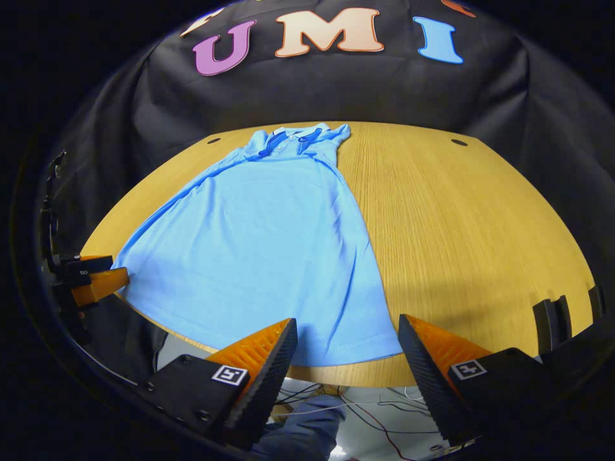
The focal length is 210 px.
Input: depth of the shirt near (255,256)
Answer in m. A rough figure will do.
Output: 0.23 m
Input: Estimate the camera's range to point (310,315). Answer in m. A rough figure will do.
Output: 0.17 m
Input: distance from camera to point (193,341) in m? A rough figure will do.
Output: 0.15 m
Input: In this picture, how far from the camera is point (281,216) in m? A rough figure will do.
Output: 0.27 m
